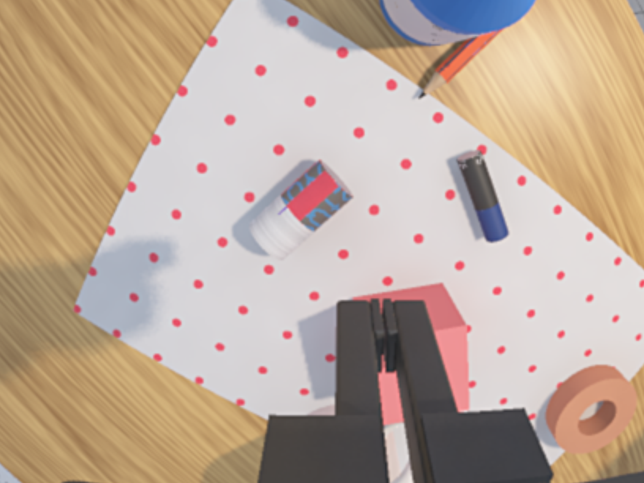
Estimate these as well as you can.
Work out how much farther the battery located at 300,210 lies from the camera than the bottle located at 456,0 does.
Options: 163mm | 90mm
=> 90mm
How far away from the viewer does the point at 223,90 sit?
Options: 247mm | 368mm
=> 247mm
Who's farther from the camera here, the pencil located at 475,44 or the point at 346,294?
Options: the pencil located at 475,44 | the point at 346,294
=> the point at 346,294
What depth does the camera see the point at 308,2 at?
Options: 235mm | 118mm | 166mm
=> 235mm
please estimate depth for the point at 33,152
Options: 153mm | 258mm
=> 258mm
What is the true 3D distance from the battery located at 300,210 to the point at 341,288?
Options: 62mm | 112mm
=> 62mm
How far apart, point to point, are the pencil located at 475,44 and the bottle located at 456,0?
Options: 232mm | 143mm | 54mm | 88mm
=> 88mm
